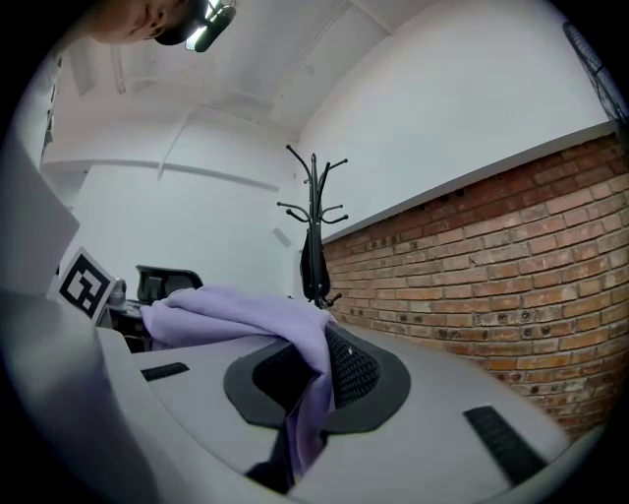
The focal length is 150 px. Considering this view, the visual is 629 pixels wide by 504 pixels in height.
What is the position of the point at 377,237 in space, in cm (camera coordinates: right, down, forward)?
(34.7, -7.5, 82.5)

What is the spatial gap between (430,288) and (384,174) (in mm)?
574

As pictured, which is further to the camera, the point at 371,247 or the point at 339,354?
the point at 371,247

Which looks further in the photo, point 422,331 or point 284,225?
point 284,225

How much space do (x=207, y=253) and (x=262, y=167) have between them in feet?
3.48

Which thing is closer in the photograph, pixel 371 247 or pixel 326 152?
pixel 371 247

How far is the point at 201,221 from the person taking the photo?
109.1cm

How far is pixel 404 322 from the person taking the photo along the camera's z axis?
0.62 m

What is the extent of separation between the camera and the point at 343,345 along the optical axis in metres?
0.08

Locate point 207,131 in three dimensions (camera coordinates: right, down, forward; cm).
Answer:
(-122.9, -132.8, 115.8)

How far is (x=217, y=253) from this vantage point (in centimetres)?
112.6

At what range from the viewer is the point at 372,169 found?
71.6 cm

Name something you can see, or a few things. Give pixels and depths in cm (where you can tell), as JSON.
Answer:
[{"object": "fabric", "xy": [247, 315]}, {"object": "coat rack", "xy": [315, 225], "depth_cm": 58.5}]

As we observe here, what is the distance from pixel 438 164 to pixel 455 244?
0.32 m

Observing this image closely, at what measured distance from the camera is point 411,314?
601 millimetres

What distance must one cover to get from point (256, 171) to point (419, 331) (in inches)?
73.29

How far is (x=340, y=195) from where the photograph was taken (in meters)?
0.93

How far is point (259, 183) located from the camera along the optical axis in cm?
142.9
